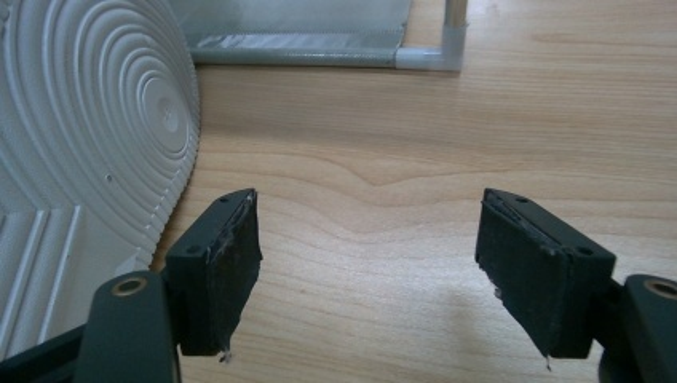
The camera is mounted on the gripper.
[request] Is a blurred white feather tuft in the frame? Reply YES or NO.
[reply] NO.
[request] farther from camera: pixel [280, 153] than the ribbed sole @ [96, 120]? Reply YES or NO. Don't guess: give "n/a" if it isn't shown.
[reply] YES.
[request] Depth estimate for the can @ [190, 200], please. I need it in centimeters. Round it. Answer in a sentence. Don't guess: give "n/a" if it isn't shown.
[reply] n/a
